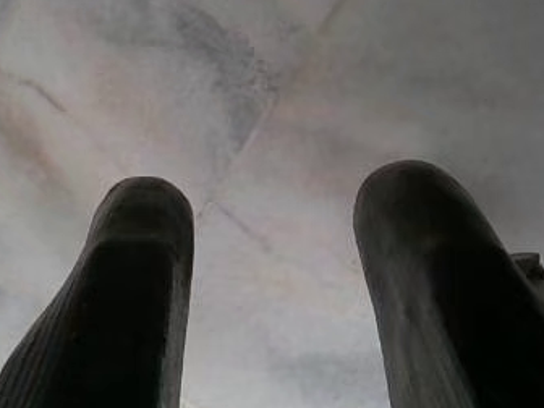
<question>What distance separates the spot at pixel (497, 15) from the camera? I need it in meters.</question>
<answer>The camera is 0.604 meters from the spot at pixel (497, 15).</answer>
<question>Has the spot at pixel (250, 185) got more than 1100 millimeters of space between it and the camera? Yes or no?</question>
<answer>no</answer>
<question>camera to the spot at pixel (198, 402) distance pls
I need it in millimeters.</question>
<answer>About 674 millimeters from the camera.</answer>
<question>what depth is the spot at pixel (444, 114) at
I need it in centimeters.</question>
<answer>About 61.7 centimeters from the camera.</answer>
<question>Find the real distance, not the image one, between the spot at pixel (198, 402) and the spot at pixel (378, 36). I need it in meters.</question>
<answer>Straight line: 0.397 meters.</answer>
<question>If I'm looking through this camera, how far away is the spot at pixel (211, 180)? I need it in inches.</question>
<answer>I'd say 25.4 inches.</answer>
